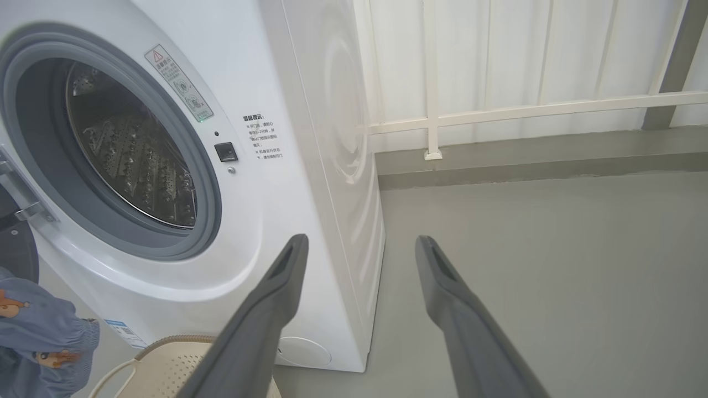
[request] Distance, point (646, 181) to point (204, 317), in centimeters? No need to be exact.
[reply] 123 centimeters
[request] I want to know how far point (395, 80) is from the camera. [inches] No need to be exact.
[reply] 38 inches
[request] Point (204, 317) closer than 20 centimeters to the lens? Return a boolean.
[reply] False
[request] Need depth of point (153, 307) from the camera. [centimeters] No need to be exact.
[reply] 48 centimeters
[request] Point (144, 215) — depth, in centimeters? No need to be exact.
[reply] 49 centimeters
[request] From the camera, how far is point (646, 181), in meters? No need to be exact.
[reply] 0.78 meters
